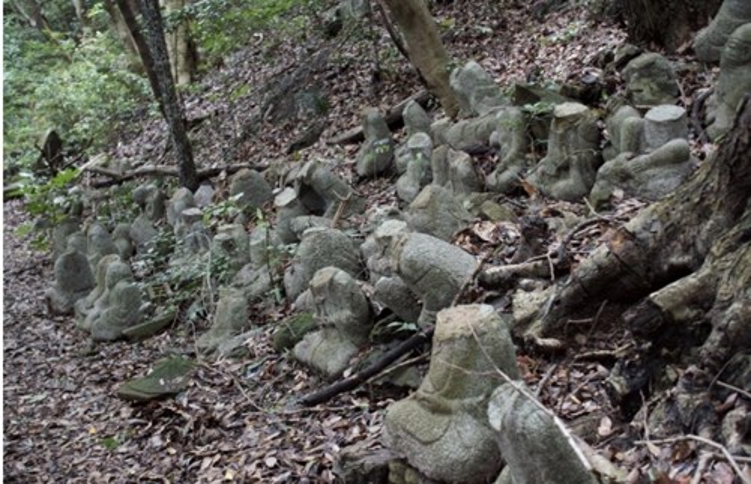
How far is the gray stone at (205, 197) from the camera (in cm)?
956.2
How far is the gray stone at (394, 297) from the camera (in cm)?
434.0
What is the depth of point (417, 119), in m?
7.652
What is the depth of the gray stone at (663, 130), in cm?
477.3
